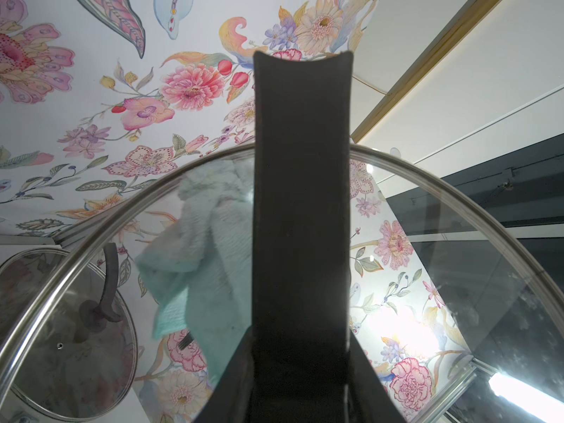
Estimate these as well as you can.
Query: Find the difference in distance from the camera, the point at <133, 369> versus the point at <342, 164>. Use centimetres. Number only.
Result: 46.8
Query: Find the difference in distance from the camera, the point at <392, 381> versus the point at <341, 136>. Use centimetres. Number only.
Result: 69.5
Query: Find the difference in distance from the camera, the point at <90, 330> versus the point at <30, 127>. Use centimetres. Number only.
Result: 9.3
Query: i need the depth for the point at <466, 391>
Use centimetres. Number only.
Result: 77.7
